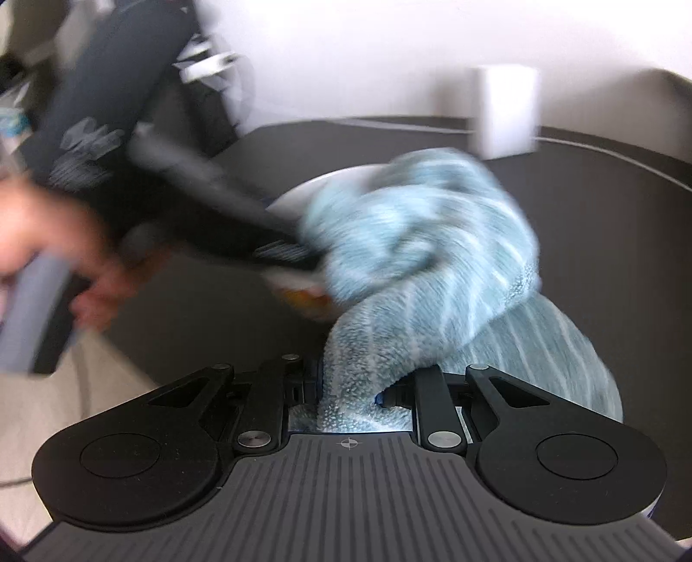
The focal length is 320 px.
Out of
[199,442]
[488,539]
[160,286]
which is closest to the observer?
[488,539]

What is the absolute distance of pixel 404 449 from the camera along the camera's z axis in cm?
5.9

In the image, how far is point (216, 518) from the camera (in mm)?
38

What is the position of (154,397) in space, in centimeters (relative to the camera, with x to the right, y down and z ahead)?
(-5.2, 2.9, 7.0)

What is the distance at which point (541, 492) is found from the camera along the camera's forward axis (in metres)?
0.041

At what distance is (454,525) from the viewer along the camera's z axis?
3.8cm

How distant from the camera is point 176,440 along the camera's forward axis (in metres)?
0.055

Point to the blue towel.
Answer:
[423, 242]

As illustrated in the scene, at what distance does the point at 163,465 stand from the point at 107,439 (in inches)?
0.72

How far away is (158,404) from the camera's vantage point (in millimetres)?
70

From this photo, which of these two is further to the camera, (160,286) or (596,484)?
(160,286)

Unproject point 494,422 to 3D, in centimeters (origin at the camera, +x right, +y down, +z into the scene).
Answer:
(3.4, 3.2, 6.7)

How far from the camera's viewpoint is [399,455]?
5.7cm

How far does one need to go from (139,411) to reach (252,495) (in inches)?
1.56

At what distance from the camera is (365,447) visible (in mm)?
60

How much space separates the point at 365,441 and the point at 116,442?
5.5 centimetres

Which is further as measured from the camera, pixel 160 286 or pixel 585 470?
pixel 160 286
